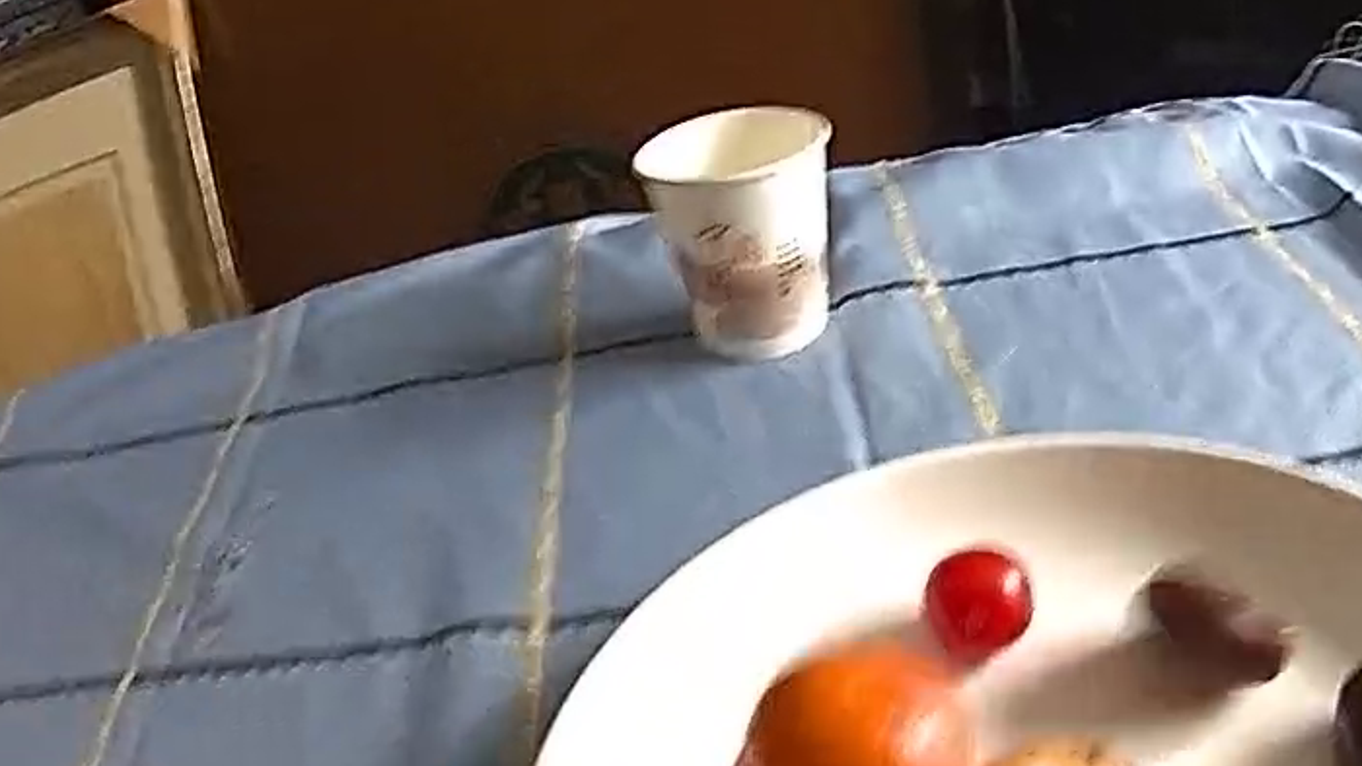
Supposing the image were spun a quarter turn four times, would the red tomato located at 971,593 lie to the right or left of the paper cup?
Answer: right
With y measured upward from the image's bottom edge, is the y of the paper cup less than the y of the red tomato located at 971,593?
Answer: no
Which side of the paper cup, right or left from the camera's view, can a gripper come in from sideways with no risk of bumping the red tomato located at 971,593?
Answer: left
